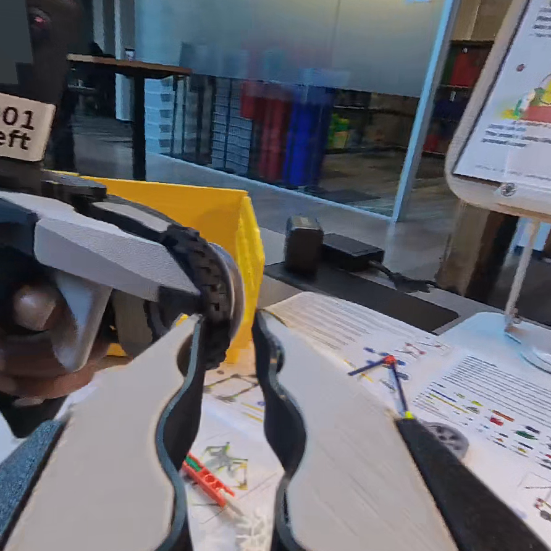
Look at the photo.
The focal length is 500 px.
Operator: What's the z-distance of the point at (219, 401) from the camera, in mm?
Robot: Approximately 384 mm.
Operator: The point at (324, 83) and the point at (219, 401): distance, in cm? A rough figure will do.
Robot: Around 479 cm, point to point.
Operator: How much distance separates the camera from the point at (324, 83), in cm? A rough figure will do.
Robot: The depth is 484 cm.
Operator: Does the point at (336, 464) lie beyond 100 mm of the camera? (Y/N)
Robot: N
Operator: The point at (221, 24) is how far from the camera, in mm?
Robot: Close to 5498 mm.
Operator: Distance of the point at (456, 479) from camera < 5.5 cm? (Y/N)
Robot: N
